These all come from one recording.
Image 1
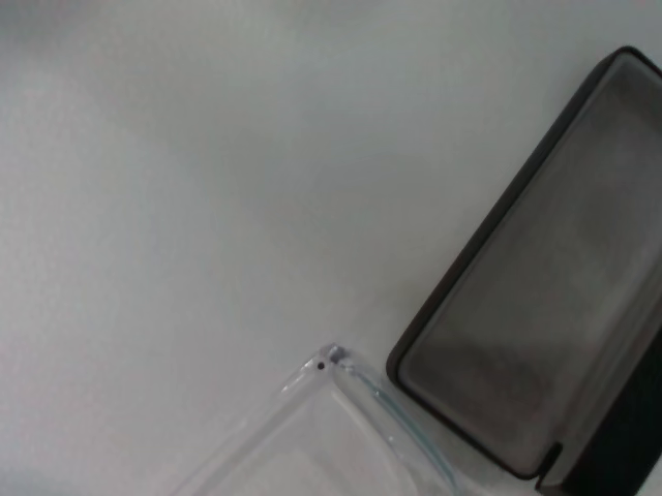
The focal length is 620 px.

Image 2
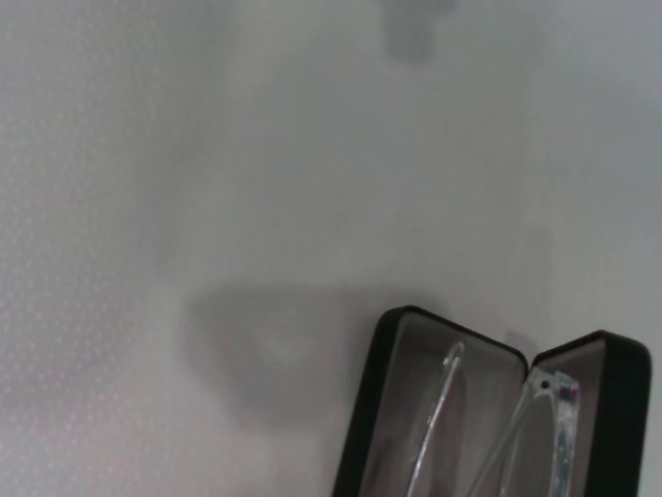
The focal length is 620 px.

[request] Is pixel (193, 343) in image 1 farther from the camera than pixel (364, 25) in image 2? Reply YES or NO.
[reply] NO.
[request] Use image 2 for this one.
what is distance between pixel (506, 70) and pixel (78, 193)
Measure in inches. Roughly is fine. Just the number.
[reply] 8
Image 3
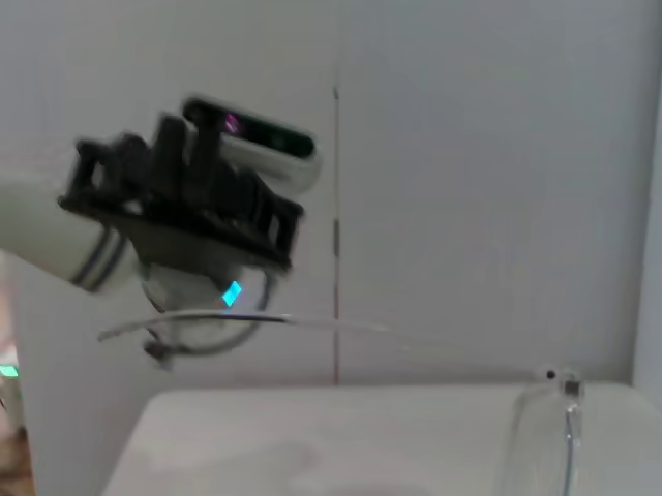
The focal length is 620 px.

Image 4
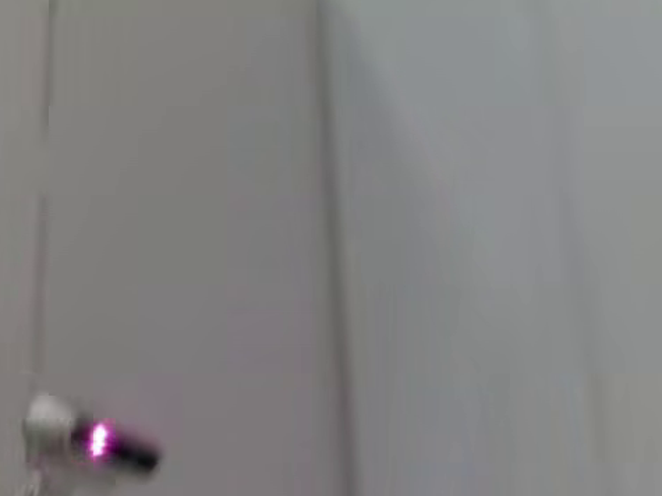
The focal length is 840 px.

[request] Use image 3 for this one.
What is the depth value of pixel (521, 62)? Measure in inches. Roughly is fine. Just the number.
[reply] 29
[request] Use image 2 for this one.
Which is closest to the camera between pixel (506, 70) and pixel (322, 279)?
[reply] pixel (322, 279)
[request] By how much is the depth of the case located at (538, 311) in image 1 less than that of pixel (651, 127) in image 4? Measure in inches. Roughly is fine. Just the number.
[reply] 15
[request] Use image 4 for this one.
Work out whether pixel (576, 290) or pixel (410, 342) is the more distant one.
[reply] pixel (410, 342)
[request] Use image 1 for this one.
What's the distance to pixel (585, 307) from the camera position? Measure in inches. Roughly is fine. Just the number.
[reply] 10
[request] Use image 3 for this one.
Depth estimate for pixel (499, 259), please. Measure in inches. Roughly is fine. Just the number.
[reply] 32
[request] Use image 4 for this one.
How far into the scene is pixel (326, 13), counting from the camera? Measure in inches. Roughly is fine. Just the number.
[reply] 45
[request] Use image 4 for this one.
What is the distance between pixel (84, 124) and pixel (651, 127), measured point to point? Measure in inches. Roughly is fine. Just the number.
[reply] 25
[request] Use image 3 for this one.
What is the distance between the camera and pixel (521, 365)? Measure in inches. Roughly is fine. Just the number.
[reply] 33
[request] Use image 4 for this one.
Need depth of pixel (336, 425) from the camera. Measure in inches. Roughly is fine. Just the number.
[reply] 40
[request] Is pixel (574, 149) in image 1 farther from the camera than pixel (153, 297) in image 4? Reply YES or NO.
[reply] NO.
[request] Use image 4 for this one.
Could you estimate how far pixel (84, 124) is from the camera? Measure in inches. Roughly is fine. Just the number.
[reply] 38
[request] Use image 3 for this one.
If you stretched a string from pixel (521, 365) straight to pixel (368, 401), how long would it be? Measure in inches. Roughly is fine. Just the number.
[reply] 9
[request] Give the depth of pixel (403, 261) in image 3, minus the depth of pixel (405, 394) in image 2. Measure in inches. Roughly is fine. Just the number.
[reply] 22
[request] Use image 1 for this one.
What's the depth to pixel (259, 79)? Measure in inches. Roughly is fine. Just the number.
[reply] 10
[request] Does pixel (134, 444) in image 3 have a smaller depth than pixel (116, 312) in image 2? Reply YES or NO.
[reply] NO.
